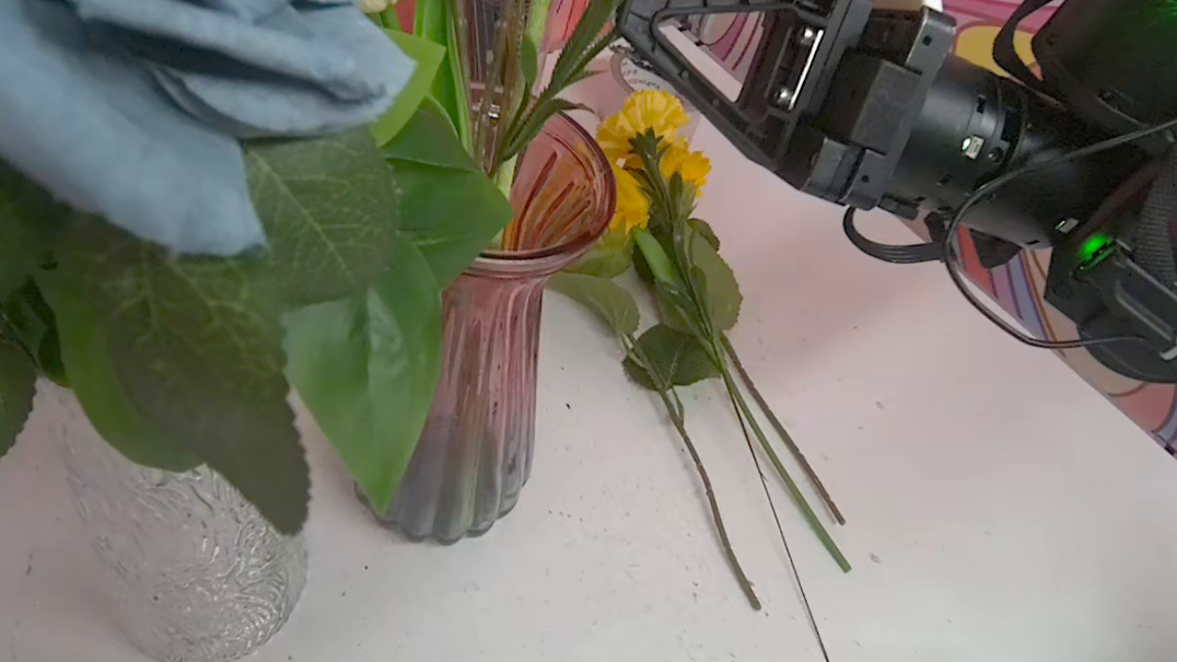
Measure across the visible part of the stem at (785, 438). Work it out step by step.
True size ≈ 14.1 cm
Edge pixels: (723, 343), (841, 523)
Apparent size = √((841 − 723)² + (523 − 343)²) = 215 px
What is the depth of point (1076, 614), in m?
0.485
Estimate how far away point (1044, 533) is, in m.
0.520
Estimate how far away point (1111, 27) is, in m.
0.259
